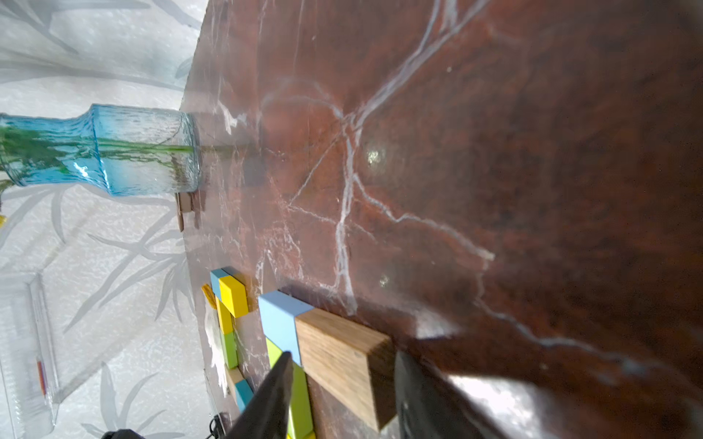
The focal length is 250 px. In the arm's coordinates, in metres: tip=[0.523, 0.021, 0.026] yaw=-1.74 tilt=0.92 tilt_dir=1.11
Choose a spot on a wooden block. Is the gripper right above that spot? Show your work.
Wooden block: pixel (348, 359)
Going straight down, the gripper lands at: (354, 355)
Gap right in the picture ≈ -0.003 m
Gap up in the picture ≈ -0.004 m
Picture right, in the arm's axes = (cos(yaw), sin(yaw)) = (cos(-1.74), sin(-1.74)) = (-0.168, -0.986)
Picture up, in the arm's axes = (-sin(yaw), cos(yaw)) = (0.986, -0.168)
Move = gap right · picture right + gap up · picture up = -0.003 · (-0.168, -0.986) + (-0.004) · (0.986, -0.168) = (-0.003, 0.004) m
Goal = tip + move = (0.523, 0.021) + (-0.003, 0.004) = (0.520, 0.025) m
Distance to move = √((-0.003)² + 0.004²) = 0.005 m
Lined up (within 0.02 m)? 0.005 < 0.02, so yes
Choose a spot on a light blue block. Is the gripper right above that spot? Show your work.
Light blue block: pixel (279, 307)
Going straight down, the gripper lands at: (354, 355)
Gap right in the picture ≈ -0.073 m
Gap up in the picture ≈ -0.014 m (measured parallel to the ground, though from here the point appears above the landing spot)
Picture right, in the arm's axes = (cos(yaw), sin(yaw)) = (cos(-1.74), sin(-1.74)) = (-0.168, -0.986)
Picture up, in the arm's axes = (-sin(yaw), cos(yaw)) = (0.986, -0.168)
Move = gap right · picture right + gap up · picture up = -0.073 · (-0.168, -0.986) + (-0.014) · (0.986, -0.168) = (-0.002, 0.074) m
Goal = tip + move = (0.523, 0.021) + (-0.002, 0.074) = (0.521, 0.095) m
Distance to move = √((-0.002)² + 0.074²) = 0.074 m
Lined up (within 0.02 m)? 0.074 ≥ 0.02, so no
